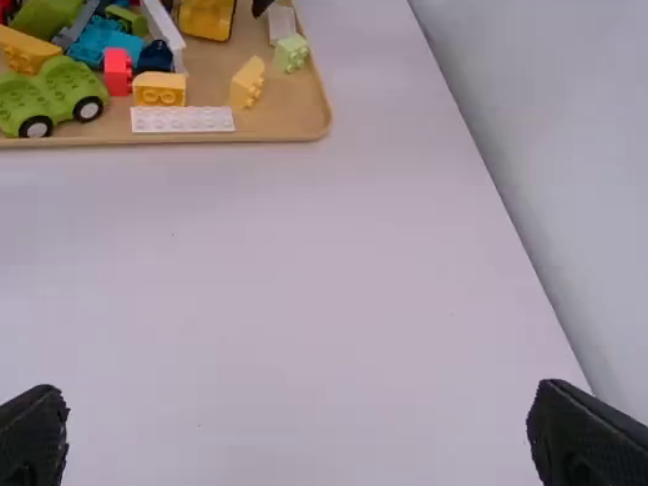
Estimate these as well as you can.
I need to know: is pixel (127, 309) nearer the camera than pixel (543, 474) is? no
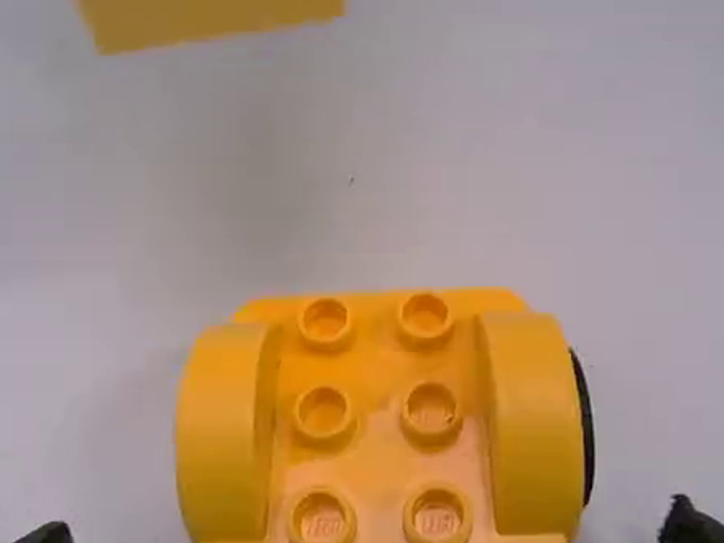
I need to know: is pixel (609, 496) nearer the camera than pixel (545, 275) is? yes
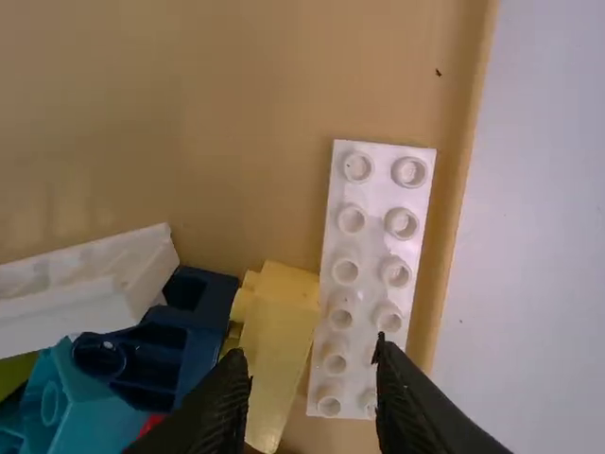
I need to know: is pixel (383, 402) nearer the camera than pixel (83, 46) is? yes
